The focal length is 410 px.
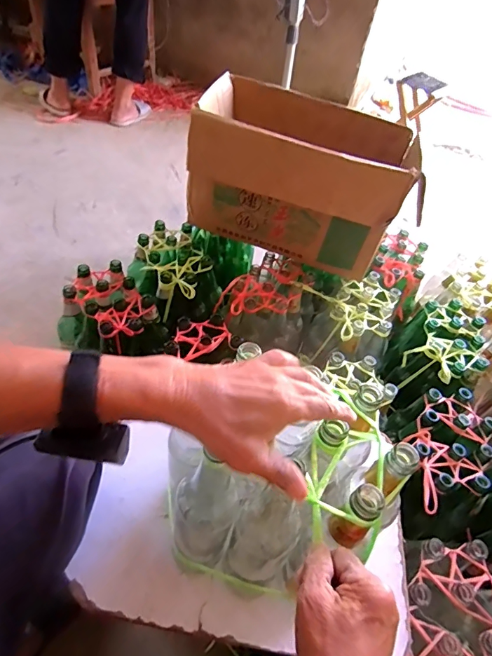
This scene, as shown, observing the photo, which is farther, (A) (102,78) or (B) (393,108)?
(B) (393,108)

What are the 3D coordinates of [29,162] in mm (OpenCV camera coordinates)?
(-815, -620, 1551)

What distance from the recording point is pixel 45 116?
1808 mm

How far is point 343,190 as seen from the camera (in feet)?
2.541

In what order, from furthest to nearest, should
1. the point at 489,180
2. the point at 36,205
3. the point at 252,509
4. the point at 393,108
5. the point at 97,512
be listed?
the point at 393,108
the point at 489,180
the point at 36,205
the point at 97,512
the point at 252,509

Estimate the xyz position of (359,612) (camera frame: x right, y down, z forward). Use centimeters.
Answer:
(8.1, 20.3, 29.5)

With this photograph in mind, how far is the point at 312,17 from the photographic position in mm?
1670

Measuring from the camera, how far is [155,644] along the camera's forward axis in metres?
0.694

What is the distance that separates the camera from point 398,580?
1.772 ft

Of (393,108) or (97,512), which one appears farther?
(393,108)

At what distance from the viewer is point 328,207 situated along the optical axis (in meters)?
0.802

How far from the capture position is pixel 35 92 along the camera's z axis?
1.916 metres

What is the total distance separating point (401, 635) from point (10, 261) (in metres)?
1.278

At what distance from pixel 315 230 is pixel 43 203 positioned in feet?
3.302

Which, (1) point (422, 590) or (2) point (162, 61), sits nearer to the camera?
(1) point (422, 590)

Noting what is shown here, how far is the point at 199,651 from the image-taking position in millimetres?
677

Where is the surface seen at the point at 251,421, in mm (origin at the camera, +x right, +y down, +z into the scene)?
(4, 70, 309)

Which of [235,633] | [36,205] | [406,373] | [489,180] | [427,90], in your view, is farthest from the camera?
[489,180]

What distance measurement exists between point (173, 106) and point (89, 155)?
61.5 cm

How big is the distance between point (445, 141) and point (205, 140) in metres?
1.842

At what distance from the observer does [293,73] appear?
5.893 feet

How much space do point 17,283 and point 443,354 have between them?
3.764ft

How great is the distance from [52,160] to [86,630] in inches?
59.64
